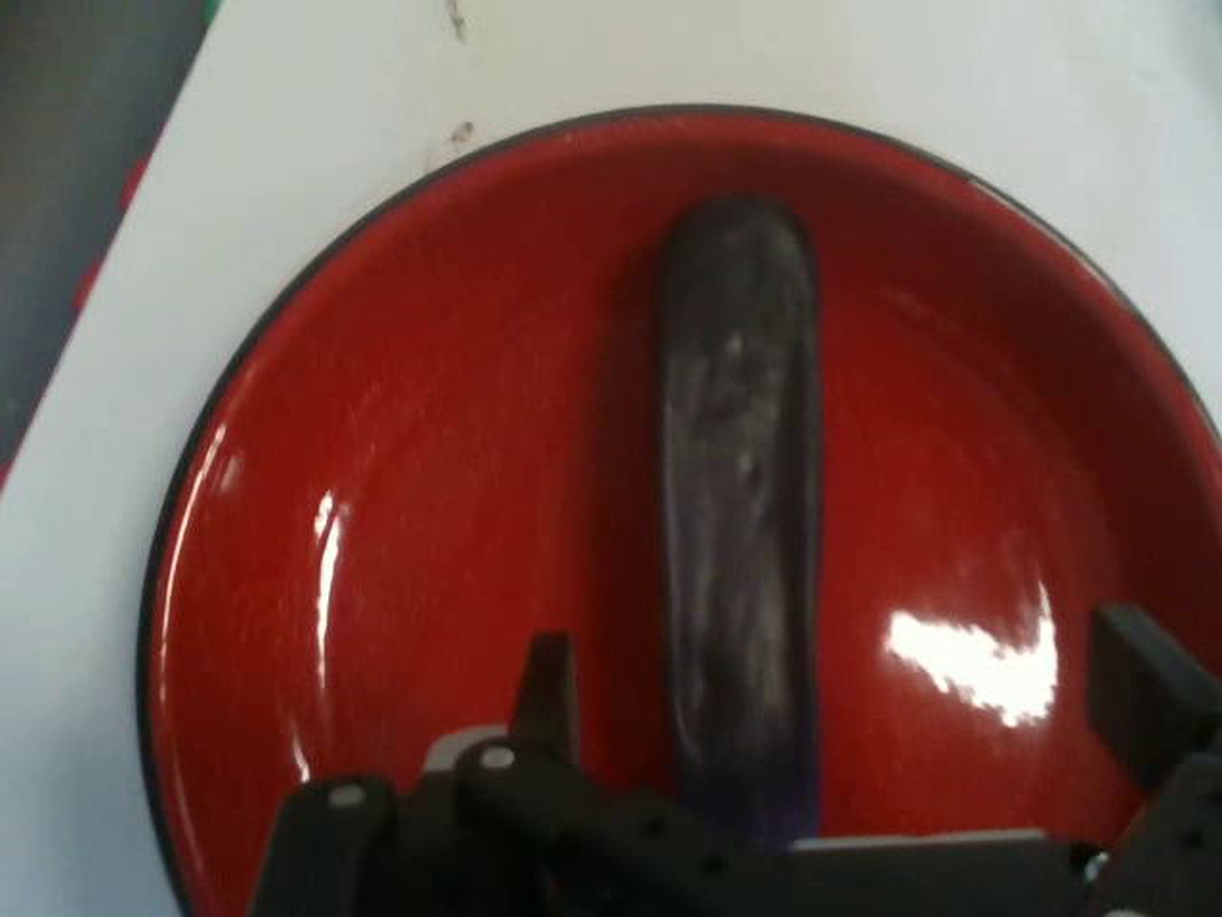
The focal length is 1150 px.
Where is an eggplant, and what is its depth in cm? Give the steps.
Location: (739, 518)
Edges: (662, 523), (819, 519)
Size in the image = √((819 − 662)² + (523 − 519)²) = 157 px
Real size ≈ 3.5 cm
Depth = focal length × real size ÷ size in the image = 1150 × 3.5 ÷ 157 = 25.6 cm
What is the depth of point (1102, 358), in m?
0.27
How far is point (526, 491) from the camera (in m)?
0.28
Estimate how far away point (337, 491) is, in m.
0.28
